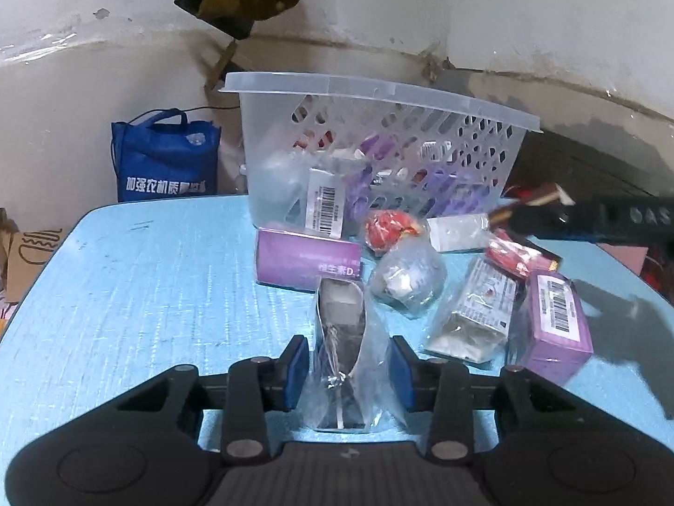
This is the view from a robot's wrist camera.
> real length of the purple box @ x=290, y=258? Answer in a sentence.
The real-world length of the purple box @ x=290, y=258 comes to approximately 6.5 cm.
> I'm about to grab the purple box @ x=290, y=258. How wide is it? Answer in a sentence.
Side to side, the width of the purple box @ x=290, y=258 is about 3.5 cm.
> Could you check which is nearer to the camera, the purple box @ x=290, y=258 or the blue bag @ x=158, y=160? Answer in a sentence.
Comparing the purple box @ x=290, y=258 and the blue bag @ x=158, y=160, the smaller distance from the camera belongs to the purple box.
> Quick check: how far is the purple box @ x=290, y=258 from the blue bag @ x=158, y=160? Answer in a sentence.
Measured point to point, the purple box @ x=290, y=258 and the blue bag @ x=158, y=160 are 63.2 cm apart.
